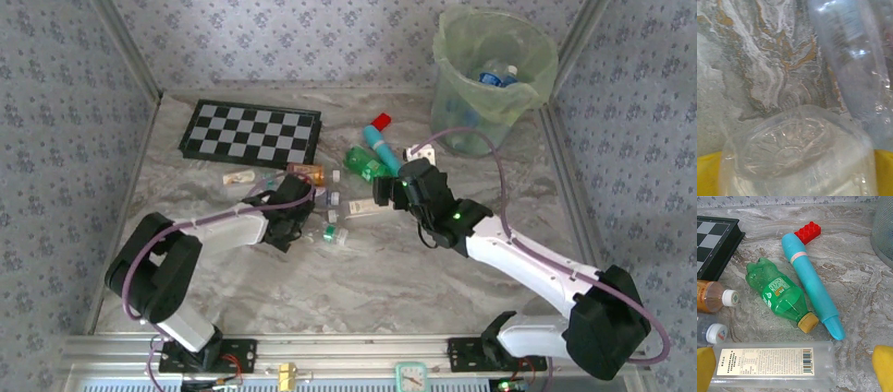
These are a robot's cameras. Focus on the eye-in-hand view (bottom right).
### Measured only along the gripper's pointing direction, how far away from the fingertips is the red toy brick at column 807, row 232? Reply in plain English.
Approx. 12.4 inches.

### Measured only along the gripper's pointing direction, how far away from the fingertips is the green plastic bottle at column 781, row 296? Reply in plain English.
Approx. 5.9 inches.

### Measured only along the gripper's pointing direction, how far away from the fingertips is the teal pen-like tube at column 812, row 294? Reply in plain English.
Approx. 7.0 inches.

